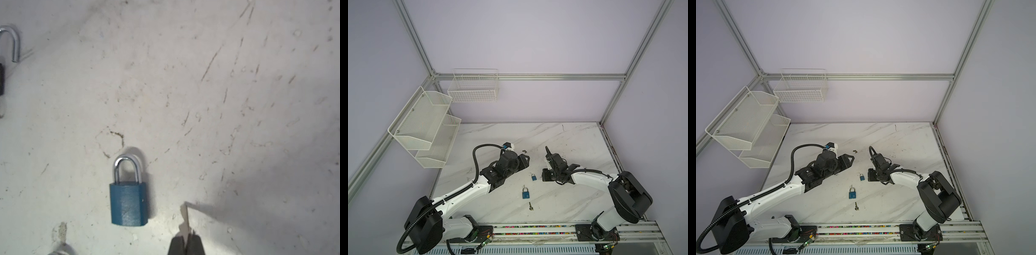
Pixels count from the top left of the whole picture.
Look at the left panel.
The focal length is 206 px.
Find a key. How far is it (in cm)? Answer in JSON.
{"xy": [185, 217], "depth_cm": 12.6}
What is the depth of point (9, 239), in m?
0.19
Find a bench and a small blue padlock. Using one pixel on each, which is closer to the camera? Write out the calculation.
Bench: at (307, 110), depth ≈ 10.1 cm
Small blue padlock: at (128, 202), depth ≈ 12.9 cm
Comparison: 10.1 < 12.9
Answer: bench
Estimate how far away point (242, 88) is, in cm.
11.2
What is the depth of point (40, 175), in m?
0.17
